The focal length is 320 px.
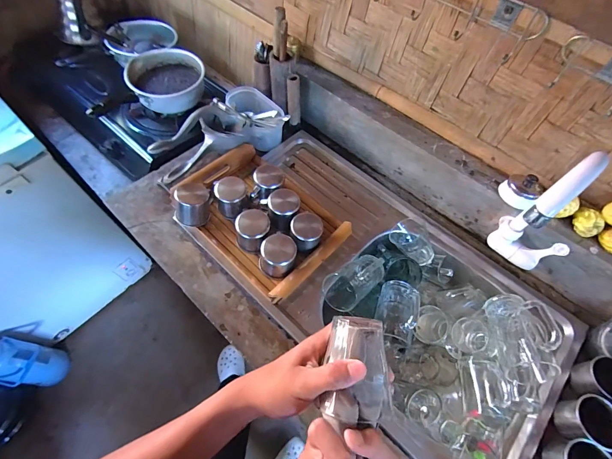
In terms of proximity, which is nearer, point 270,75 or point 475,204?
point 475,204

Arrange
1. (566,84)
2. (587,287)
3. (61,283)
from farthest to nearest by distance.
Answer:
(61,283)
(587,287)
(566,84)

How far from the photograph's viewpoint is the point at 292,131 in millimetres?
849

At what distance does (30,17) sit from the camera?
1025 millimetres

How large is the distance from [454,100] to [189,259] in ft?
2.082

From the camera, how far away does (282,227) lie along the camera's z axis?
26.30 inches

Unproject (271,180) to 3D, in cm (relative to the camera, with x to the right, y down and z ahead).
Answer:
(-7.2, -10.2, 66.2)

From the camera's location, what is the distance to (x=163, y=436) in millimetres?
301

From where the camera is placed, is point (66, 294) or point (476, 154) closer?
point (476, 154)

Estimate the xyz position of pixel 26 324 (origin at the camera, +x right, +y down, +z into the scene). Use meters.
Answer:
(-1.029, 0.351, 1.169)

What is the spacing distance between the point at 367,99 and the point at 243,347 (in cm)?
62.1

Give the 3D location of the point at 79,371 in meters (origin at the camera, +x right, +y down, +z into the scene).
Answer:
(-0.950, 0.594, 1.327)

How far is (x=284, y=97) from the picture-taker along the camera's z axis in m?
0.788

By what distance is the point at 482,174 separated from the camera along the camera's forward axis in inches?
25.49

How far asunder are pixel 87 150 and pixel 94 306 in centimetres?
78.0

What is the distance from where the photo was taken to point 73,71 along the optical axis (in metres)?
0.946

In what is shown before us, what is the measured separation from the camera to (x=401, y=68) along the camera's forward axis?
699 millimetres

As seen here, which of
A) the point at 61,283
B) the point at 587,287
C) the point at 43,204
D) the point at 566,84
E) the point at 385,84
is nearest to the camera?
the point at 566,84

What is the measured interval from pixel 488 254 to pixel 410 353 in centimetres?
27.2

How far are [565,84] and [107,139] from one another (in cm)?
99.9

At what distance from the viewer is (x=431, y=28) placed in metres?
0.613

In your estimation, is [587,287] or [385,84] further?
[385,84]

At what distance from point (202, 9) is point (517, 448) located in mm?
1306
